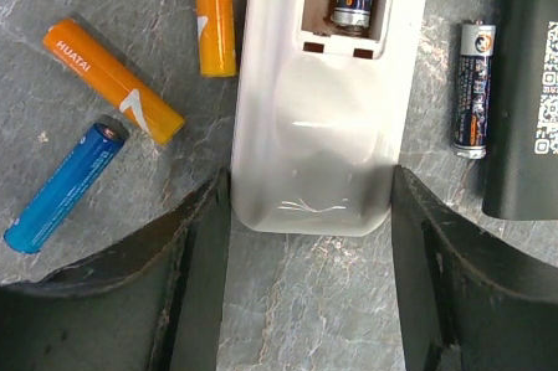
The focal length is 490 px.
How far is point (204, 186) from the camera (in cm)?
13.0
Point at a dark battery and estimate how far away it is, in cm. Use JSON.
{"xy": [476, 37], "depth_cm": 14.7}
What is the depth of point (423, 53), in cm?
15.4
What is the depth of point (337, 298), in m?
0.17
